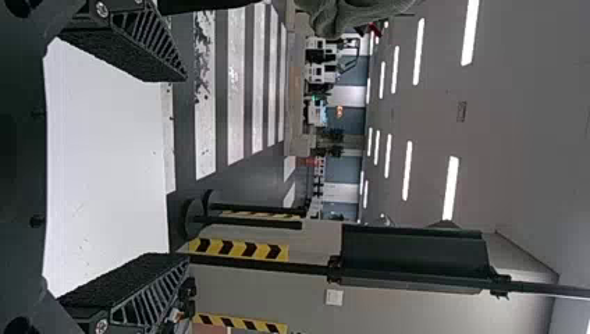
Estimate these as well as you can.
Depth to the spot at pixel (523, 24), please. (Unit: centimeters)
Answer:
Around 264.6 centimeters.
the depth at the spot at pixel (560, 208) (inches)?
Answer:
Roughly 82.7 inches.
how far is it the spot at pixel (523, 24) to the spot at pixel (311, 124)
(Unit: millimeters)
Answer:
It comes to 7059 millimeters.
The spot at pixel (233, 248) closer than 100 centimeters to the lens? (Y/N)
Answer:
N.
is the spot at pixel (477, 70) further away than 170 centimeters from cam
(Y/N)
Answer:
Y.
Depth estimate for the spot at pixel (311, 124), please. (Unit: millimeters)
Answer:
That's 9514 millimeters.
